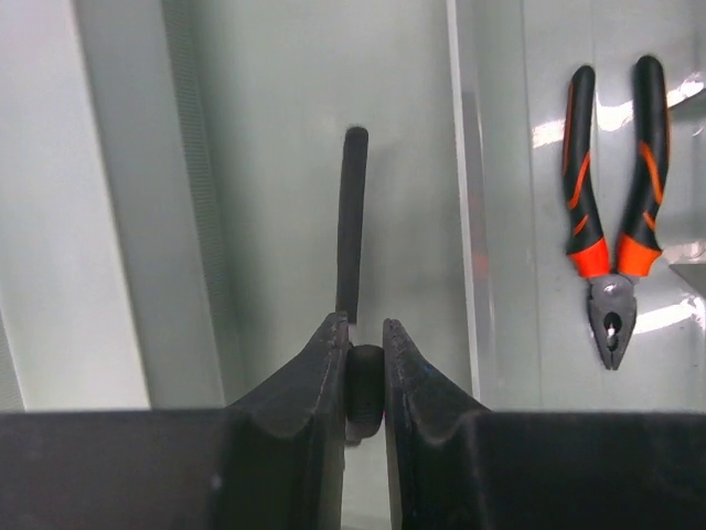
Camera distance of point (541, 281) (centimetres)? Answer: 34cm
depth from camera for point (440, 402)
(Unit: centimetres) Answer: 8cm
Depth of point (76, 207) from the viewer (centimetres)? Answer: 24cm
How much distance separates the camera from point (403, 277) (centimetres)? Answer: 25cm
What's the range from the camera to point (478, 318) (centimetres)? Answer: 20cm
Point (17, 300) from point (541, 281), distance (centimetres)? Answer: 34cm
